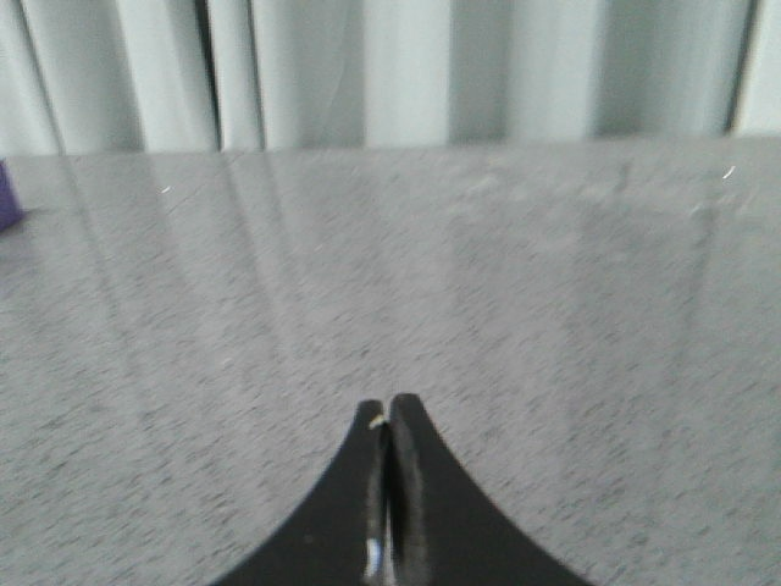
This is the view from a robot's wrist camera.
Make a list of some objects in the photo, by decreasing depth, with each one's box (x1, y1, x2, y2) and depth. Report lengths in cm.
- white curtain: [0, 0, 781, 156]; 74.2 cm
- purple object: [0, 161, 23, 231]; 56.3 cm

